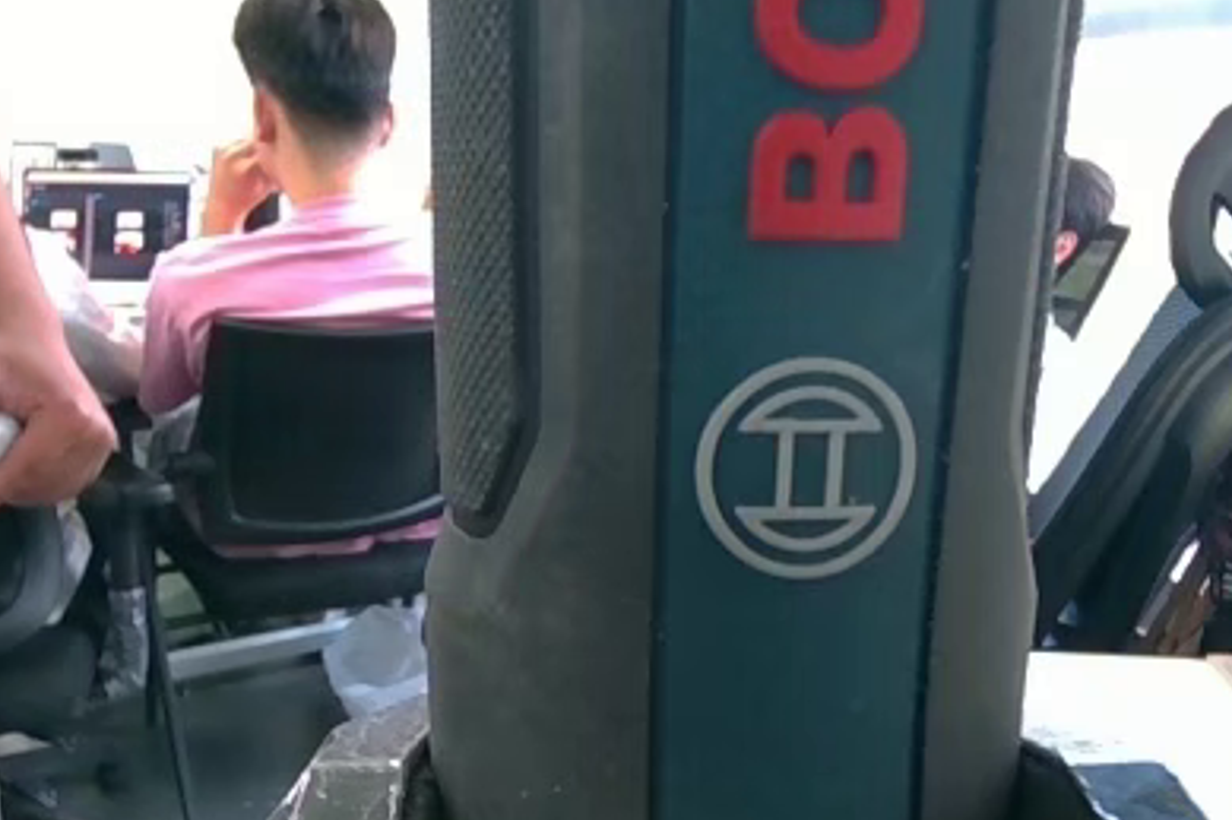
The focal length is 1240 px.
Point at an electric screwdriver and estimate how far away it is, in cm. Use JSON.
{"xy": [742, 182], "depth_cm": 6.0}
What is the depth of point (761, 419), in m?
0.063
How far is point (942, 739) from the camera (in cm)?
7.1
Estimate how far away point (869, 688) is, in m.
0.068
